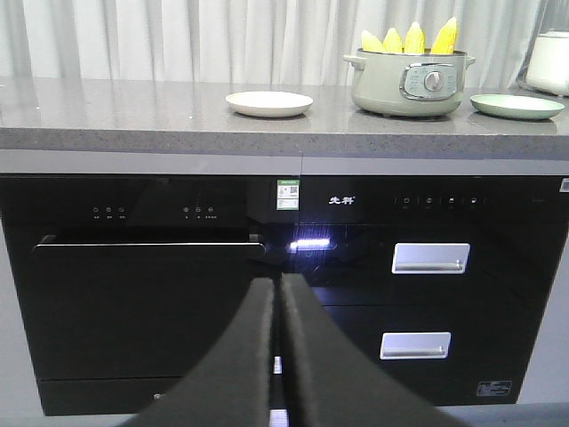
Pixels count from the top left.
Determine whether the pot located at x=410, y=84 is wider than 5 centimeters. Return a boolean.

true

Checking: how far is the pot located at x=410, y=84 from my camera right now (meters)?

~0.910 meters

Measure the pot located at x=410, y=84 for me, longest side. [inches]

~9.2 inches

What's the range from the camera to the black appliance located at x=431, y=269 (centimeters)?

~98.5 centimeters

